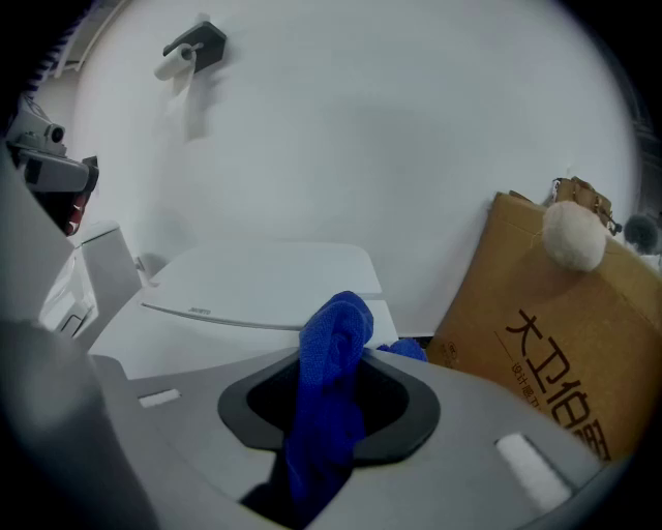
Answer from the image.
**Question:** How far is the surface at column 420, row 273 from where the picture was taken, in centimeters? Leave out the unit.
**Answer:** 44.7

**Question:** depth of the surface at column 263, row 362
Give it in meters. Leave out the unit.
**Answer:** 0.074

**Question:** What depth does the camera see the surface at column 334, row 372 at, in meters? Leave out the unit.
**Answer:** 0.080

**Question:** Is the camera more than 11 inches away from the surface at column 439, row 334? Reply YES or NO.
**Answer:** YES

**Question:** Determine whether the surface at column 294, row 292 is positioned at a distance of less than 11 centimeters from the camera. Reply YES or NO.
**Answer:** NO

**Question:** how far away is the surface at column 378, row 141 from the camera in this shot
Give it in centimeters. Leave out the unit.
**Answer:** 29.0

